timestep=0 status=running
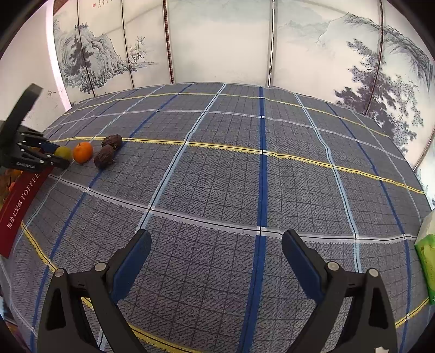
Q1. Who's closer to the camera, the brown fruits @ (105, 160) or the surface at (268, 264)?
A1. the surface at (268, 264)

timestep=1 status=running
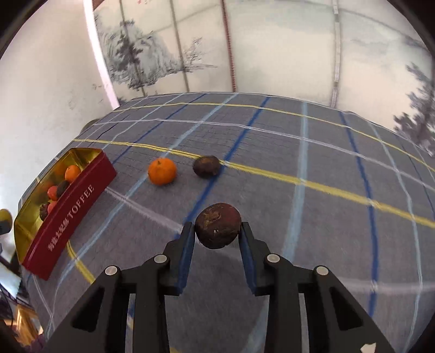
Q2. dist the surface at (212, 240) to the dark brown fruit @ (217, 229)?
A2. 0.8cm

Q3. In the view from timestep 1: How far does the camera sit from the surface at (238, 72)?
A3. 67.5cm

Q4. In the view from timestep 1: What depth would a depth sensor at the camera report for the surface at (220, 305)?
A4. 10.8cm

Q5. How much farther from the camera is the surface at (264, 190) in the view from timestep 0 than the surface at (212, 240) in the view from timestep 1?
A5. 5.8cm

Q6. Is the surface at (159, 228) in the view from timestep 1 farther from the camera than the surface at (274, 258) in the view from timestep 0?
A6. yes

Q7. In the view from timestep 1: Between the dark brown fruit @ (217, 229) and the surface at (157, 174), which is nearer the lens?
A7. the dark brown fruit @ (217, 229)

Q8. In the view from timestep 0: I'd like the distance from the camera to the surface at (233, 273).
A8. 11.1cm

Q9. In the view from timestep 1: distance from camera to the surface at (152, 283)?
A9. 5.6cm

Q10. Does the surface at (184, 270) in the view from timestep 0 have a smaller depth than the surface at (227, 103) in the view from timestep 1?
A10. yes

